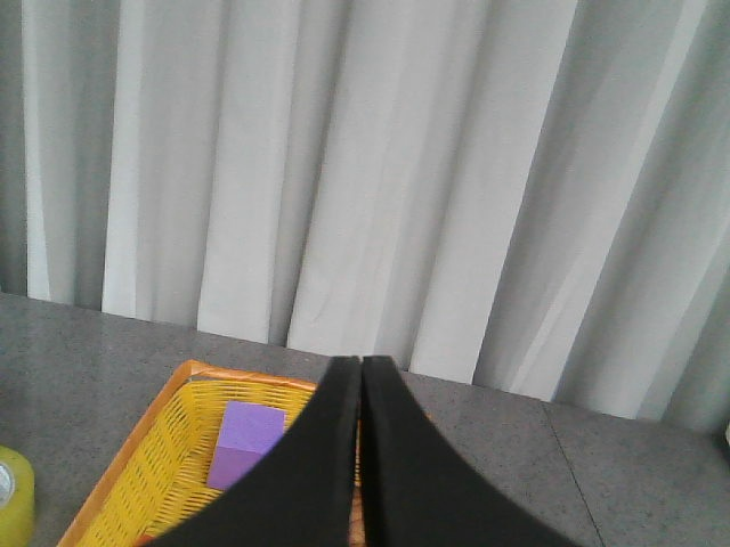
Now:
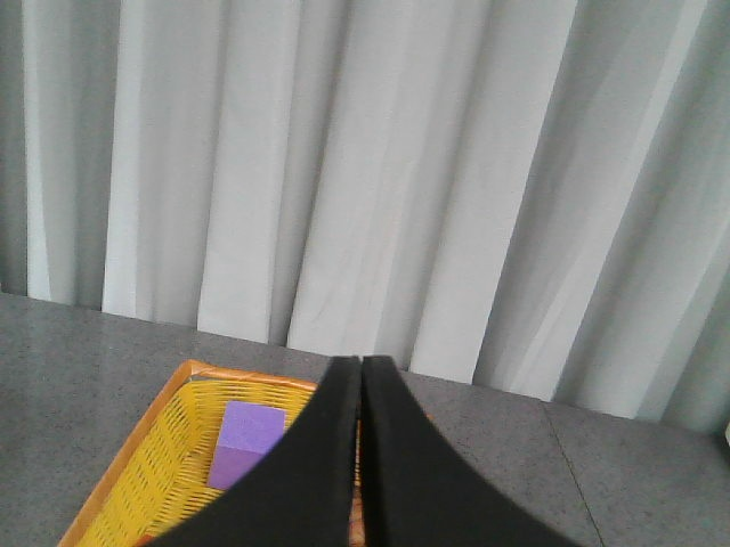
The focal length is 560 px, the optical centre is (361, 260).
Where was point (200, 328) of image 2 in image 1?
[199, 328]
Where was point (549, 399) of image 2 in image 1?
[549, 399]
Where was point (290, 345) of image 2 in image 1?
[290, 346]
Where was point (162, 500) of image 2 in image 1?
[161, 501]
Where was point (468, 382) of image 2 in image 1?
[468, 382]
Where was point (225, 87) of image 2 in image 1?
[225, 86]
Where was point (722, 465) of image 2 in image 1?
[722, 465]
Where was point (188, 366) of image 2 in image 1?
[188, 366]
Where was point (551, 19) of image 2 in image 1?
[552, 19]
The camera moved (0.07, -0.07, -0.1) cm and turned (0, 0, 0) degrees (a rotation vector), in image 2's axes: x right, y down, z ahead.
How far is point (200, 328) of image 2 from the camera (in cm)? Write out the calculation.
Match in image 1: (199, 328)
Lens distortion: small
Corrected for the turn = (199, 328) rotated by (0, 0, 0) degrees = (199, 328)
Disparity in x = 199 − 200 = -1 px, too small to triangulate
Estimated depth ≈ 82.6 cm
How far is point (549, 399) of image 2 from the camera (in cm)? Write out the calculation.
Match in image 1: (549, 399)
Lens distortion: small
Corrected for the turn = (549, 399) rotated by (0, 0, 0) degrees = (549, 399)
Disparity in x = 549 − 549 = 0 px, too small to triangulate
Estimated depth ≈ 84.3 cm
